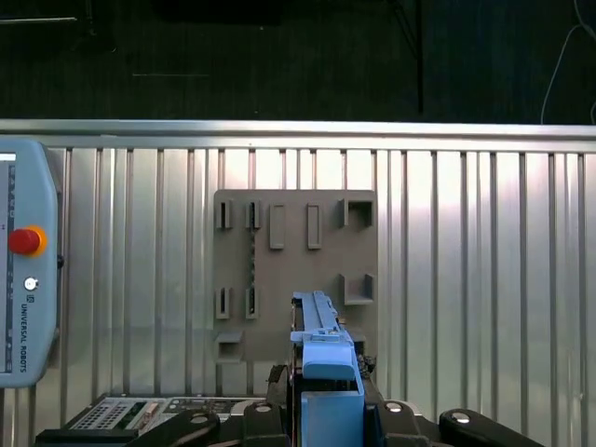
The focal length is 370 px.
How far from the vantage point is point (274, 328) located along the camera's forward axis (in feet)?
1.531

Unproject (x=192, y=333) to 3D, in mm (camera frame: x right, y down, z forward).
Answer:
(-133, 134, 469)

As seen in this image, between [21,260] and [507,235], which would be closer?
[21,260]

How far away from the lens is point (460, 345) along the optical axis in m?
0.477

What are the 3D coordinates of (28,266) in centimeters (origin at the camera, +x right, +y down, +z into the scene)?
(-31.4, 4.5, 42.7)

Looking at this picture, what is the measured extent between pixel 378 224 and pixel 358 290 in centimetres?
8.9

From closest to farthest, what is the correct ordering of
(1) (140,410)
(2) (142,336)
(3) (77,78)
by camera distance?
(1) (140,410) → (2) (142,336) → (3) (77,78)

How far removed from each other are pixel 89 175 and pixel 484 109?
51.93 inches

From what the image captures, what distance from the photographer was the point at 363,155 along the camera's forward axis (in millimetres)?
481

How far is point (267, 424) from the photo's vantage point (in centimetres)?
10.4

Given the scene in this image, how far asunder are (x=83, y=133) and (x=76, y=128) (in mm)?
10

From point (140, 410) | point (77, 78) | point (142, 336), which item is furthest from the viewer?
point (77, 78)

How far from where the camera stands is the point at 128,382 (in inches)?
18.33

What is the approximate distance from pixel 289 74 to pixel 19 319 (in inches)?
44.03

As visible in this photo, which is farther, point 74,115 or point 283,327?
point 74,115

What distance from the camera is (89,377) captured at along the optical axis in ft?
1.525

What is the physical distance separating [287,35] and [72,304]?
1.158 m

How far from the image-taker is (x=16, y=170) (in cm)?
42.9

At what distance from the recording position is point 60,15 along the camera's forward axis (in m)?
1.148

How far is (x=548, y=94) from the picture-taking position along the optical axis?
133.3 centimetres

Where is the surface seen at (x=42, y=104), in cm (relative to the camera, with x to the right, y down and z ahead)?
(-89.0, -43.4, 127.7)

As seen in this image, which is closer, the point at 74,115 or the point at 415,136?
the point at 415,136

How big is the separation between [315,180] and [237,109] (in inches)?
35.74
